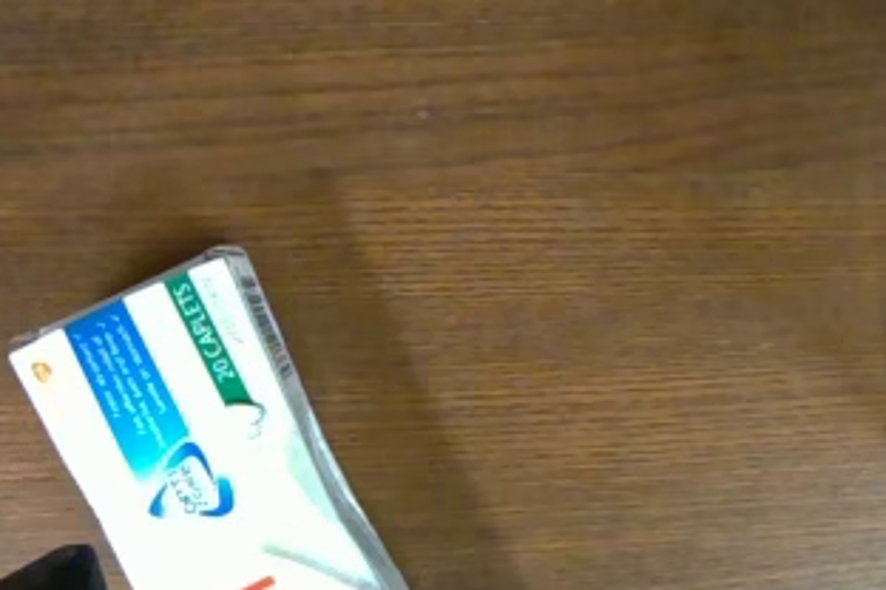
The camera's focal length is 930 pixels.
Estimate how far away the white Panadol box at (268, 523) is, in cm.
18.8
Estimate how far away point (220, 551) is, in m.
0.192
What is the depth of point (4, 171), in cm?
22.2
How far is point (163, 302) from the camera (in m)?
0.192
